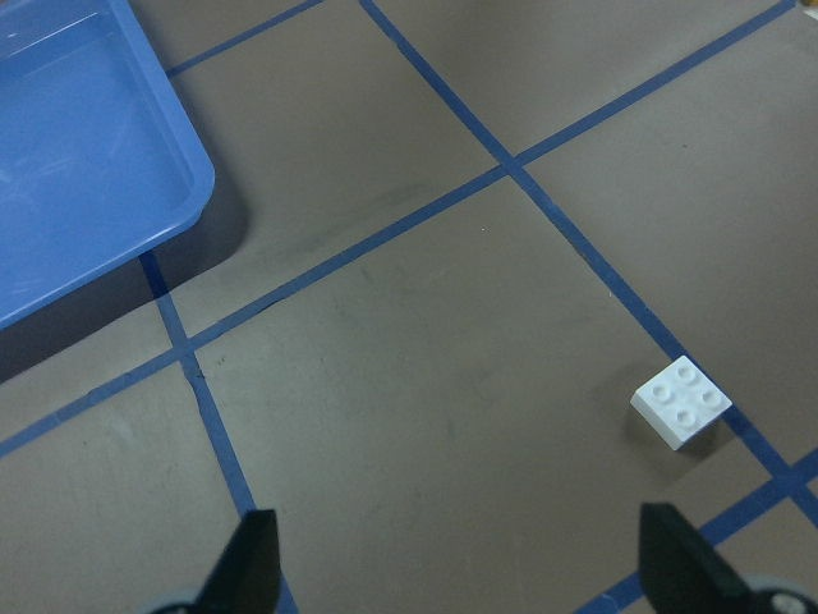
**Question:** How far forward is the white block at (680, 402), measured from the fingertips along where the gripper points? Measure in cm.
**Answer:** Roughly 12.7 cm.

